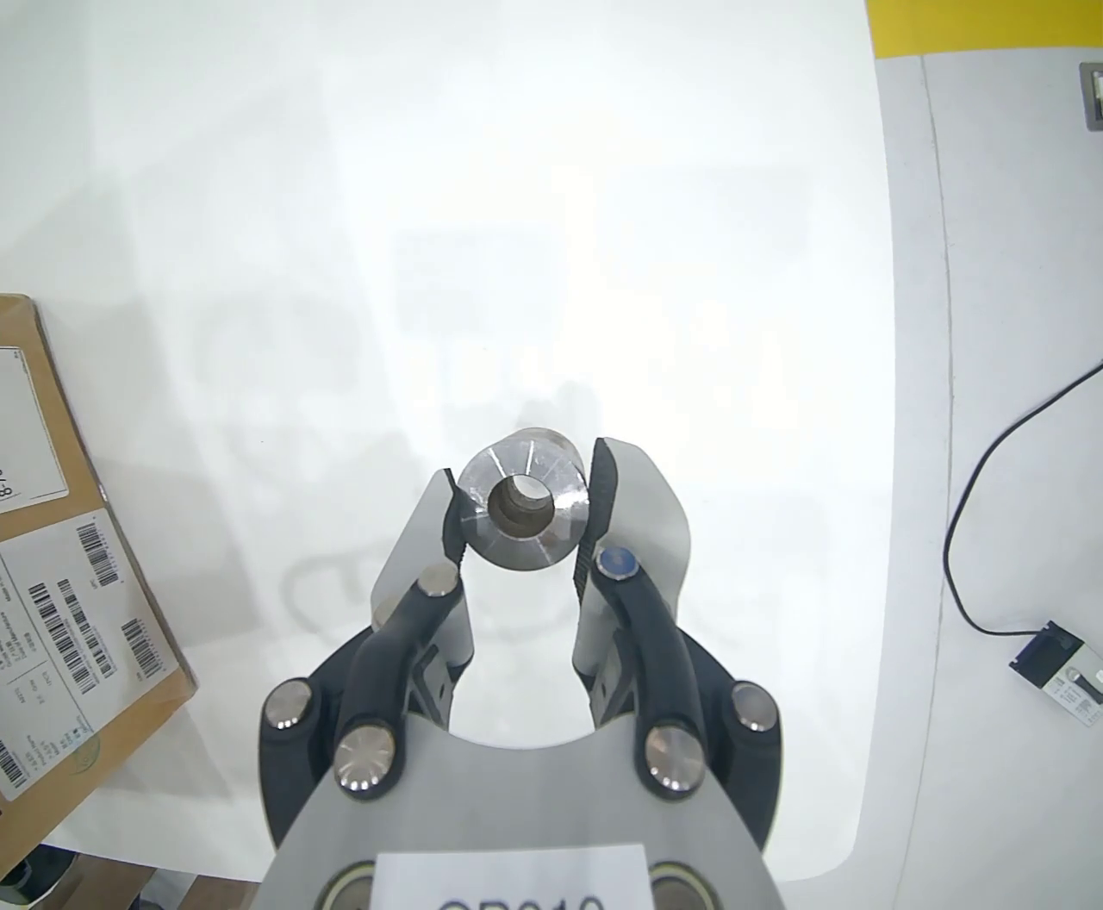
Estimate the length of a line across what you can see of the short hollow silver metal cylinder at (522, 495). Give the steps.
Real span ≈ 3.9 cm
Edges: (516, 432), (531, 570)
Span in pixels = √((531 − 516)² + (570 − 432)²) = 139 px
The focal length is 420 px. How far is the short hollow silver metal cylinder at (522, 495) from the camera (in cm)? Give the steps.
Distance from the camera = focal length × real span / span in pixels = 420 × 3.9 / 139 = 11.8 cm
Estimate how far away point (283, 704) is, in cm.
6.9
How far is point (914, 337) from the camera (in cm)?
70.5
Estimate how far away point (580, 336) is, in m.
0.171
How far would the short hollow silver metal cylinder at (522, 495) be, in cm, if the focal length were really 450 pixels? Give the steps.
Distance from the camera = focal length × real span / span in pixels = 450 × 3.9 / 139 = 12.6 cm
